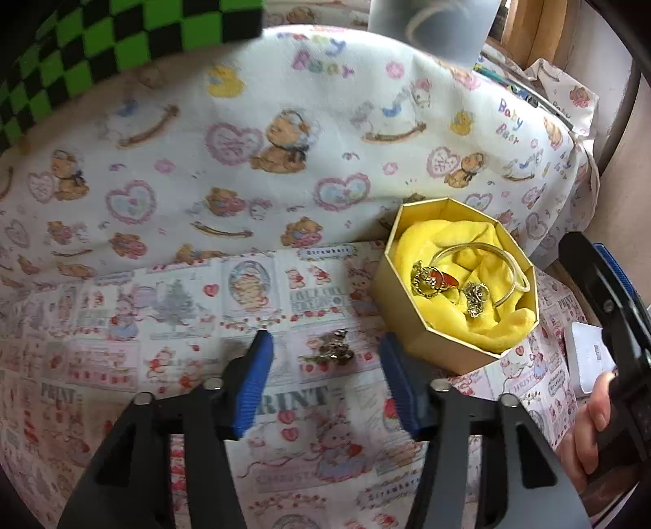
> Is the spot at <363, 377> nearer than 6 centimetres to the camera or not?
No
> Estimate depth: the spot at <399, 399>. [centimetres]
~7.9 centimetres
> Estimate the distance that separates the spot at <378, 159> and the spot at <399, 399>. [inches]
~4.9 inches
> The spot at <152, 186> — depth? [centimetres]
~10.9 centimetres
